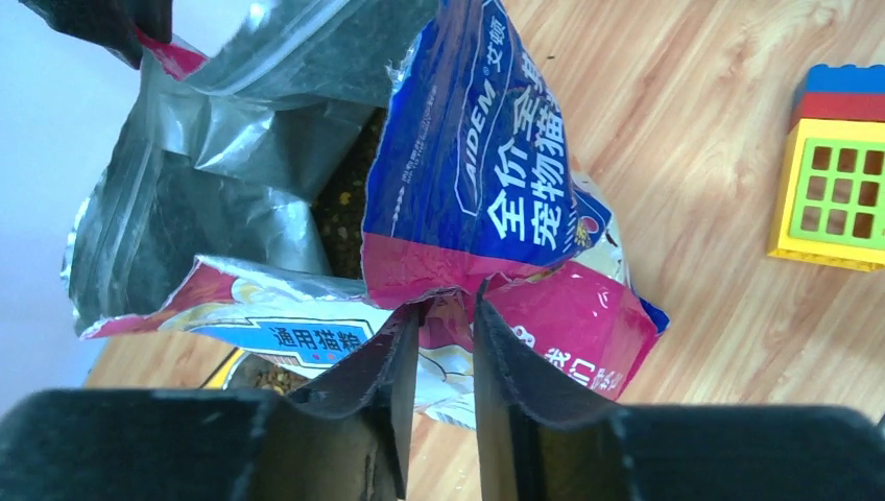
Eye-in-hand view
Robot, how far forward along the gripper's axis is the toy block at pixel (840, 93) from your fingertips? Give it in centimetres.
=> 20.5 centimetres
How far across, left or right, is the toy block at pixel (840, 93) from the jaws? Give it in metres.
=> Right 0.274 metres
